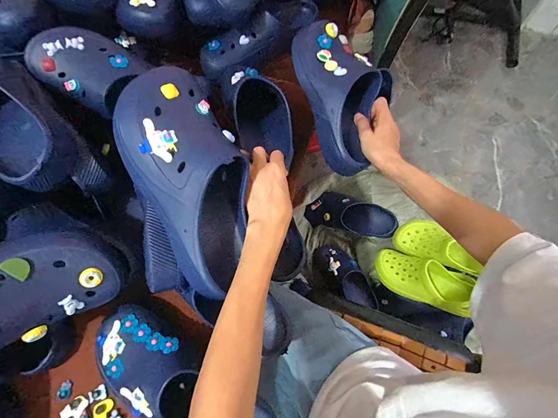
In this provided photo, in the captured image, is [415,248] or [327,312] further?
[415,248]

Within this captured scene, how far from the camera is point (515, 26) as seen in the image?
1.549m

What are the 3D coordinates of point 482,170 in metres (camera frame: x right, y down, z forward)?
(0.879, -0.163, 1.278)

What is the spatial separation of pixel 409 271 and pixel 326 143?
57.3cm

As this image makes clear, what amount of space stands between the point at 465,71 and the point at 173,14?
4.887 feet

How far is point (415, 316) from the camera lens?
902mm

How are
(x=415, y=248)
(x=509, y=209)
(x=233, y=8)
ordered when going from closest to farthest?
(x=233, y=8), (x=415, y=248), (x=509, y=209)

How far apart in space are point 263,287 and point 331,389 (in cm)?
28.2

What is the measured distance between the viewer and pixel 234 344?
0.284 meters

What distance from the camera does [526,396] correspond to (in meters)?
0.255

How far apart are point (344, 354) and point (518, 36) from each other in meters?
1.914

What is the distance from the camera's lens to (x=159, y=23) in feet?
1.770

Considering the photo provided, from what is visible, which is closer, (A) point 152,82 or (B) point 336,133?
(A) point 152,82

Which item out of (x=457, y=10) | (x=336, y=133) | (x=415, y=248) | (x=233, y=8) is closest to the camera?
(x=336, y=133)

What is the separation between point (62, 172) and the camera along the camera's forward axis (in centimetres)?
40.1

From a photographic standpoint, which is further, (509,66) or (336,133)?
(509,66)

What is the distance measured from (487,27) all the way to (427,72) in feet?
1.275

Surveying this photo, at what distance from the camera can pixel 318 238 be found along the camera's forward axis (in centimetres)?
105.2

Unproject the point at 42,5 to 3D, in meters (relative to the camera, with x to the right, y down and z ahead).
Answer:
(-0.402, -0.346, 0.500)

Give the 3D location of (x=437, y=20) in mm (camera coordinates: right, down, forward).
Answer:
(817, -968, 1527)

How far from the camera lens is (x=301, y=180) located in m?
1.006

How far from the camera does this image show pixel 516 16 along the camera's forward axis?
5.136ft

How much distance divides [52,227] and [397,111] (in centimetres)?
142.1
